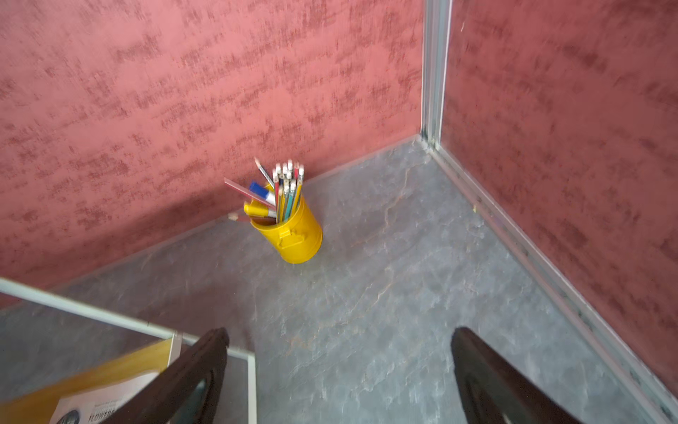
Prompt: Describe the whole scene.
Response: A yellow cup full of pencils and other writing tools stands on a grey, marbled surface near a reddish-pink wall. A second reddish wall is on the right, with a pale metal-like strip along the corner and base. Two dark gripper fingers show at the bottom, and part of a white-edged frame and a yellowish box-like object is at the lower left.

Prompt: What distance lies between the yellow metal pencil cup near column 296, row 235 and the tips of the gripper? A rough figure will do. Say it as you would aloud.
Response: Twenty-nine centimetres

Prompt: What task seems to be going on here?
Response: Possibly reaching for the pencil cup

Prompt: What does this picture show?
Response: It shows a gripper's view of a yellow cup of pencils on a grey surface between reddish walls.

